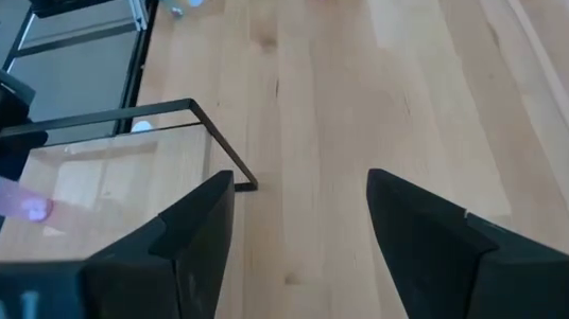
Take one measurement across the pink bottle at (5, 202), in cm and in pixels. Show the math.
True size ~ 3.0 cm
Opposite edges: (2, 216), (10, 180)
Size in pixels = sqrt((10 - 2)**2 + (216 - 180)**2) = 37 px
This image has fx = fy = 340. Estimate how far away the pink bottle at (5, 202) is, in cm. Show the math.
Depth = focal length * true size / size in pixels = 340 * 3.0 / 37 = 27.6 cm
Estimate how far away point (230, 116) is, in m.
0.485
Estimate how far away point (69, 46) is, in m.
2.044
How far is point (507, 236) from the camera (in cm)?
6.2
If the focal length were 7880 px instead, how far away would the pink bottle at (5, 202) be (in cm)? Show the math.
Depth = focal length * true size / size in pixels = 7880 * 3.0 / 37 = 638.9 cm
